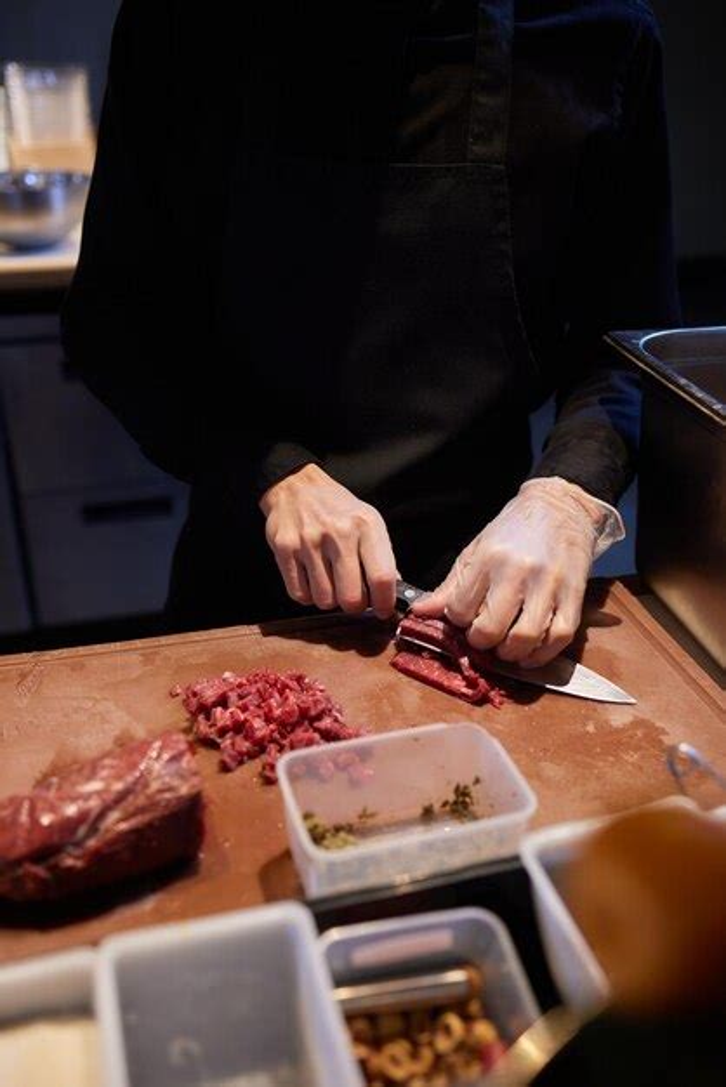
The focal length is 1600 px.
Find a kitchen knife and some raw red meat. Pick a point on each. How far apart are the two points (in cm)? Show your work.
Kitchen knife: pixel (537, 678), depth ≈ 112.2 cm
Raw red meat: pixel (263, 716), depth ≈ 106.9 cm
Gap across the image ≈ 19.0 cm
Depth gap = 112.2 - 106.9 = 5.3 cm
Total distance = √(gap across the image² + depth gap²) = √(19.0² + 5.3²) = 19.7 cm
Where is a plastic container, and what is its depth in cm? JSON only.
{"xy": [402, 804], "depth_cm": 102.0}
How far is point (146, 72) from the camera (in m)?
1.179
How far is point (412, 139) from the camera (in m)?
1.185
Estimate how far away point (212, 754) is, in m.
1.060
